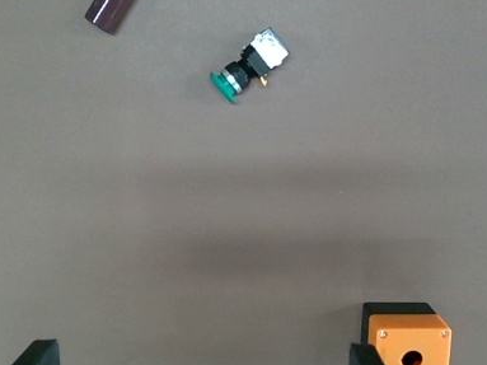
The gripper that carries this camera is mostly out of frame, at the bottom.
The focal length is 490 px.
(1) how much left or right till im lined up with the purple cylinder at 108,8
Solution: Left: 116 mm
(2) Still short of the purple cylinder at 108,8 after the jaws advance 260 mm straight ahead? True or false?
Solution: True
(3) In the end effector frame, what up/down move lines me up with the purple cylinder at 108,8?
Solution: Up: 186 mm
